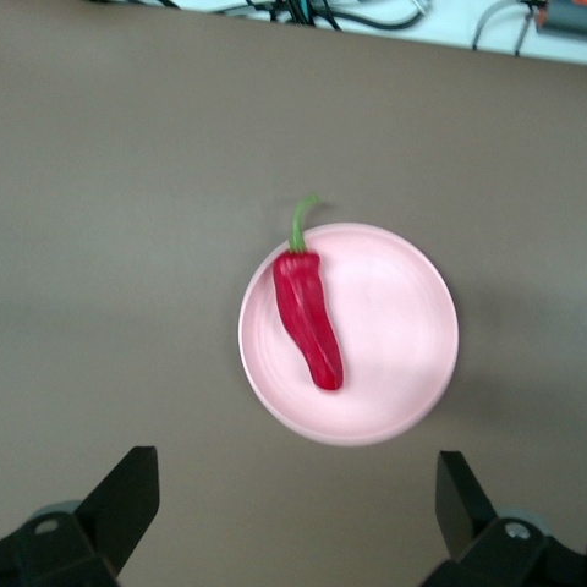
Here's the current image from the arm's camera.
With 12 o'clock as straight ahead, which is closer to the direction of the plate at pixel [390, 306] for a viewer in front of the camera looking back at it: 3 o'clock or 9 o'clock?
9 o'clock.

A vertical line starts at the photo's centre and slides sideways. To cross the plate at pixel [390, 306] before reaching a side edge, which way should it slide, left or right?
Right.

